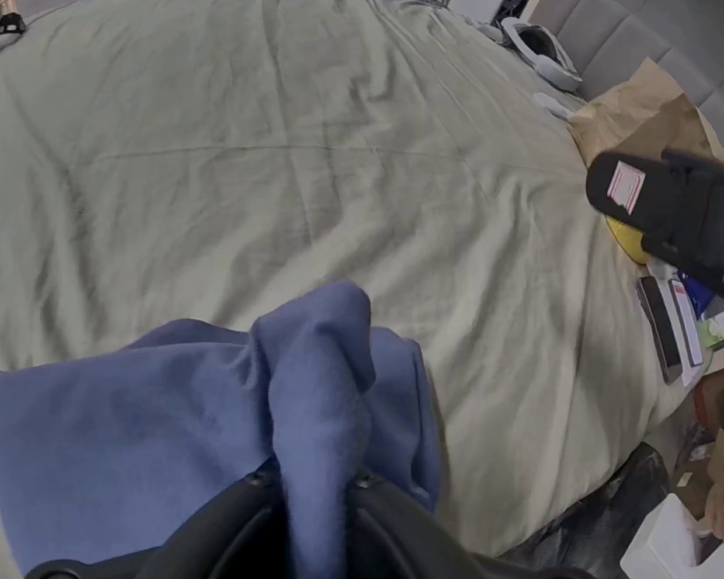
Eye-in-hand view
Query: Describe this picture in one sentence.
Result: A black gripper is pinching a folded blue cloth on a bed with a wrinkled grey-green sheet, with various items cluttered along the right side.
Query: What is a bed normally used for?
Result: It is used for sleeping or resting.
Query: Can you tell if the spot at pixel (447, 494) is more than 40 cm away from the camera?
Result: No.
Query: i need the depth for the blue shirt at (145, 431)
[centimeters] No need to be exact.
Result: 13 cm.
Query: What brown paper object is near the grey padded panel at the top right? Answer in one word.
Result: Bag
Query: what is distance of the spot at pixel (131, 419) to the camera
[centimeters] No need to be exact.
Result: 13 cm.
